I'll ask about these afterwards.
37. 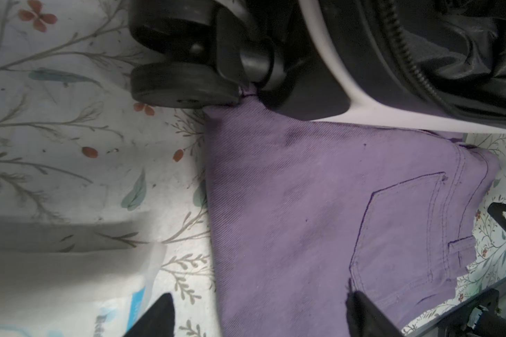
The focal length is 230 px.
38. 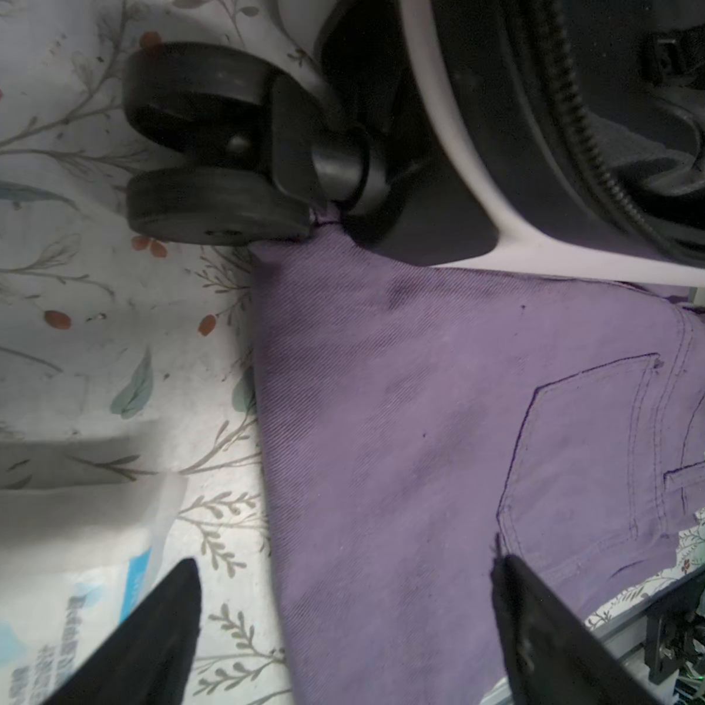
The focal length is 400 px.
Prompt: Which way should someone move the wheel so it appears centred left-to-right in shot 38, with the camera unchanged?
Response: right

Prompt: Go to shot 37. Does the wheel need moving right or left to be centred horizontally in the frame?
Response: right

